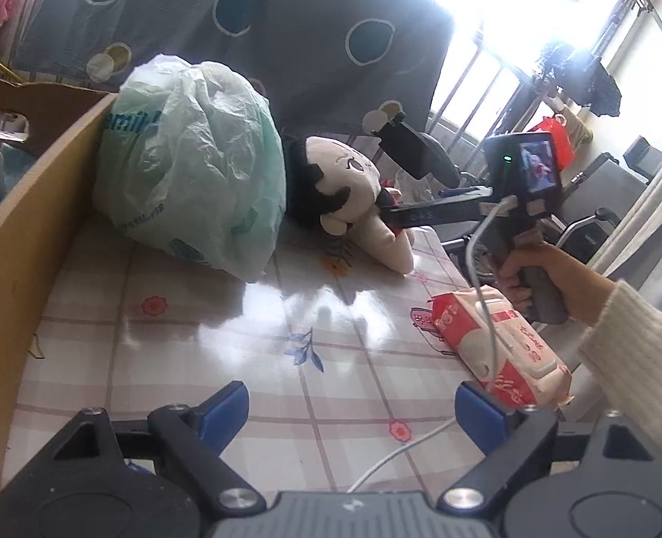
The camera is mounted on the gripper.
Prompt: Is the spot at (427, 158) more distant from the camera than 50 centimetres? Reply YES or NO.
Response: YES.

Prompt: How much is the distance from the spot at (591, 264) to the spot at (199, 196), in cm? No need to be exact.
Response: 114 centimetres.

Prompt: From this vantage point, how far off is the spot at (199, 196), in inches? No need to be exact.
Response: 10 inches.

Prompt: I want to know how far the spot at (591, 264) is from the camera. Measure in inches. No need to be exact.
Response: 38 inches.

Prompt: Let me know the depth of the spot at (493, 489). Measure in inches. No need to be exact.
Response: 2 inches.

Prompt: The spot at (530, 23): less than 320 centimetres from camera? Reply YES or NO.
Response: YES.

